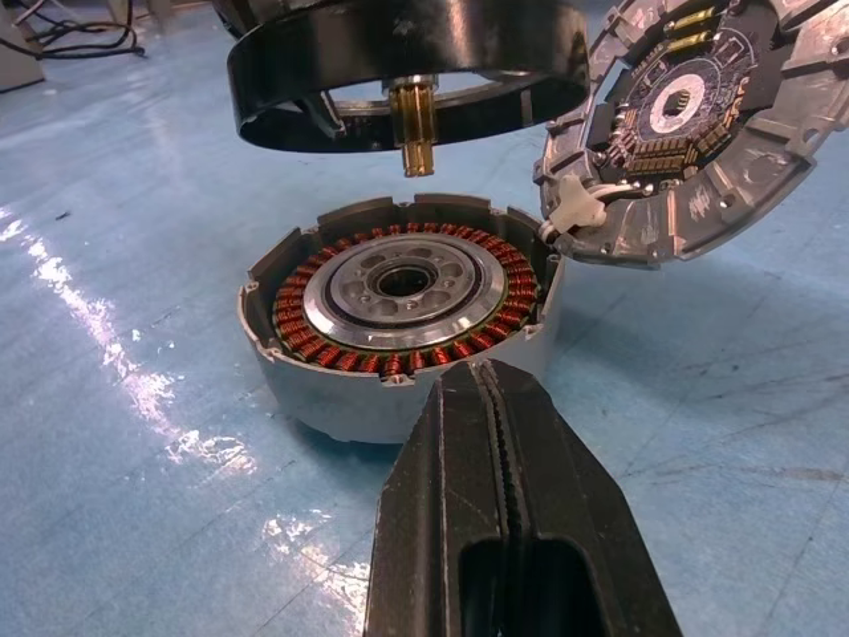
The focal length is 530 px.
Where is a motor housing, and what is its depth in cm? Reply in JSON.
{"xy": [397, 287], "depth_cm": 16.7}
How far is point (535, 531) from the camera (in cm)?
6.0
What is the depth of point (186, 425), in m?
0.165
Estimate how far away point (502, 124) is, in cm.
17.7
